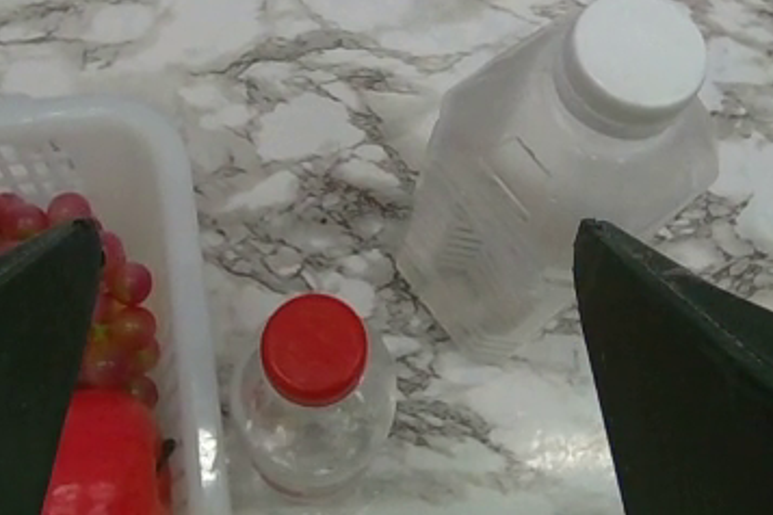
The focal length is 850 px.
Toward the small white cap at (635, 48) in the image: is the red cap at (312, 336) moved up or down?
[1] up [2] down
1
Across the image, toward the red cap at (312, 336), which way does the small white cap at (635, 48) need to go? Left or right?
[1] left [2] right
1
